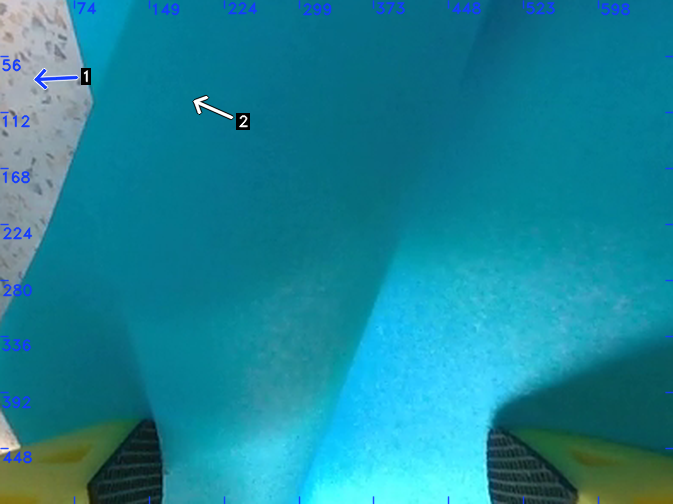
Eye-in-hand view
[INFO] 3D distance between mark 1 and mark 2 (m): 0.046
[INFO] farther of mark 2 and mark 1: mark 1
